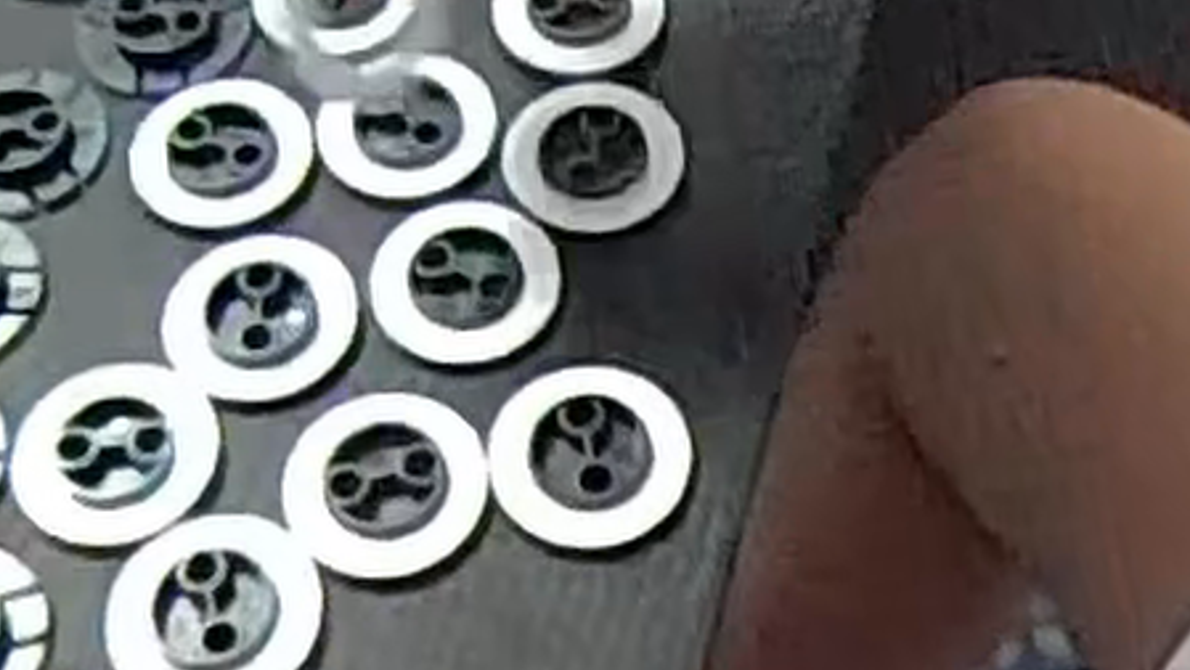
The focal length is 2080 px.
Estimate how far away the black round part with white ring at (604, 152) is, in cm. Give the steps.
Edges: (501, 161), (686, 161)
Physical span ≈ 3.0 cm
Apparent span = 686 - 501 = 185 px
Depth = focal length * physical span / apparent span = 2080 * 3.0 / 185 = 33.7 cm
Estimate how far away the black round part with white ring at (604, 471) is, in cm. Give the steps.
Edges: (488, 459), (695, 459)
Physical span ≈ 3.0 cm
Apparent span = 695 - 488 = 207 px
Depth = focal length * physical span / apparent span = 2080 * 3.0 / 207 = 30.1 cm
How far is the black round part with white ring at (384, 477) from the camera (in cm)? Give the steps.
Edges: (280, 489), (488, 489)
Physical span ≈ 2.9 cm
Apparent span = 488 - 280 = 208 px
Depth = focal length * physical span / apparent span = 2080 * 2.9 / 208 = 29.0 cm
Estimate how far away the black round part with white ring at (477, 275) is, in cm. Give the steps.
Edges: (368, 285), (562, 285)
Physical span ≈ 2.9 cm
Apparent span = 562 - 368 = 194 px
Depth = focal length * physical span / apparent span = 2080 * 2.9 / 194 = 31.1 cm
